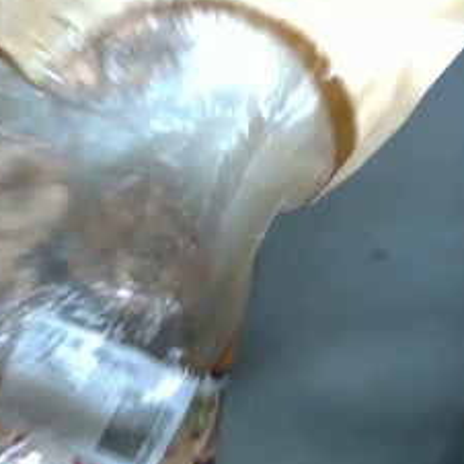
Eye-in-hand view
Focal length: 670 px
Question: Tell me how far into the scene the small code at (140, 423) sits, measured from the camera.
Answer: It's roughly 18.8 cm from the lens.

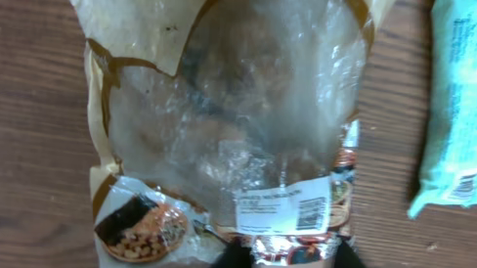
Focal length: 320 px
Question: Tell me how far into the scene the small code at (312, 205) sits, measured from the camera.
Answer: It's roughly 16.6 cm from the lens.

